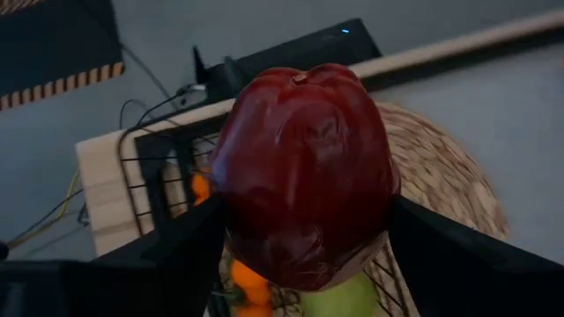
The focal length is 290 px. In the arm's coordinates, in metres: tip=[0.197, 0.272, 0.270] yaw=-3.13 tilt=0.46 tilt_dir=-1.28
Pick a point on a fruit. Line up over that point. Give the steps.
Fruit: at (306, 176)
Where the gripper would land: (310, 210)
Gap right in the picture ≈ 0.000 m
Gap up in the picture ≈ 0.012 m
Picture right, in the arm's axes = (cos(yaw), sin(yaw)) = (cos(-3.13), sin(-3.13)) = (-1.000, -0.012)
Picture up, in the arm's axes = (-sin(yaw), cos(yaw)) = (0.012, -1.000)
Move = gap right × picture right + gap up × picture up = 0.000 × (-1.000, -0.012) + 0.012 × (0.012, -1.000) = (0.000, -0.012) m
Target = tip + move = (0.197, 0.272) + (0.000, -0.012) = (0.197, 0.260) m
Length of the move = √(0.000² + (-0.012)²) = 0.012 m
Already lined up (within 0.02 m)? 0.012 < 0.02, so yes
